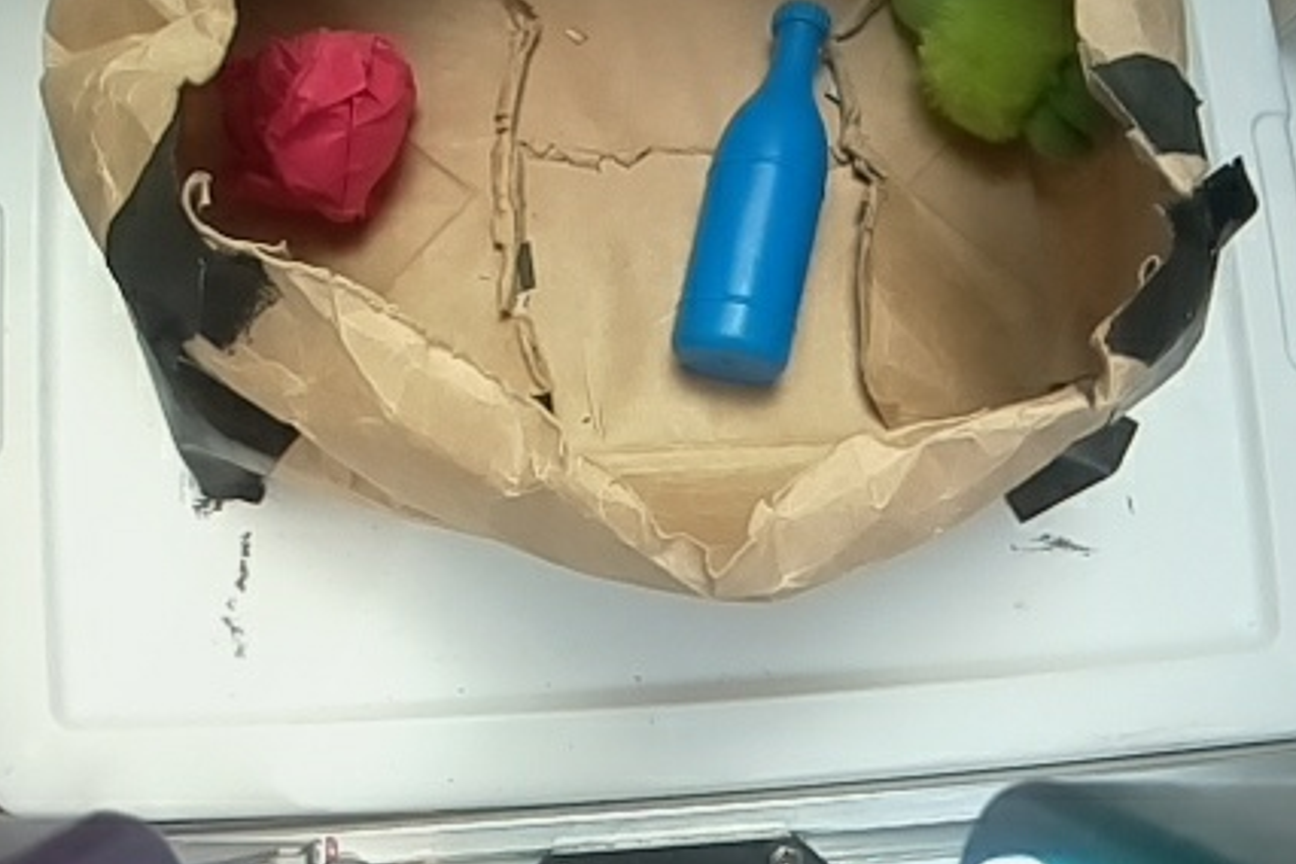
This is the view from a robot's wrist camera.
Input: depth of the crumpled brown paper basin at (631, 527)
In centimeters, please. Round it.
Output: Roughly 17 cm.
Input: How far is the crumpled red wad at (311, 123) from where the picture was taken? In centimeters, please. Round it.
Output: Roughly 26 cm.
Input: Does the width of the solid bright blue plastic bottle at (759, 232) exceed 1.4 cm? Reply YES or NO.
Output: YES
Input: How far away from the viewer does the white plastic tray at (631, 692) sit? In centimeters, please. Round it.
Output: It's roughly 29 cm from the lens.
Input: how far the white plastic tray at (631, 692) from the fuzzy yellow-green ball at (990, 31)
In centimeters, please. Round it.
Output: Around 21 cm, point to point.
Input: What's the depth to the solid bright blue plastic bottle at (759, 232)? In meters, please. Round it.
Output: I'd say 0.27 m.
